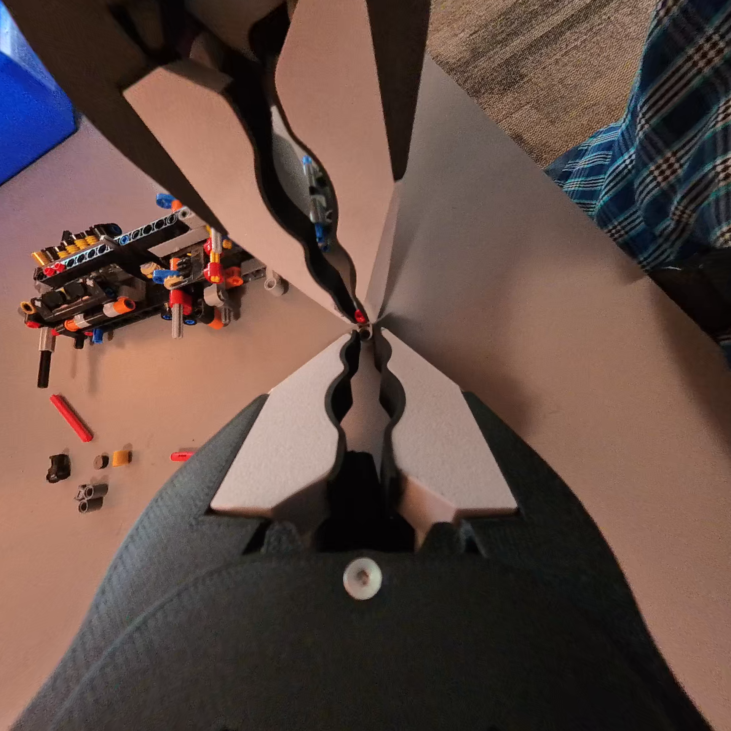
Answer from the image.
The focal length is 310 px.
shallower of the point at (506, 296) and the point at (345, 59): the point at (345, 59)
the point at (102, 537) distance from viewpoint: 6.8 inches
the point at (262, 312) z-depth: 6.9 inches
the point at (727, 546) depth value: 4.1 inches
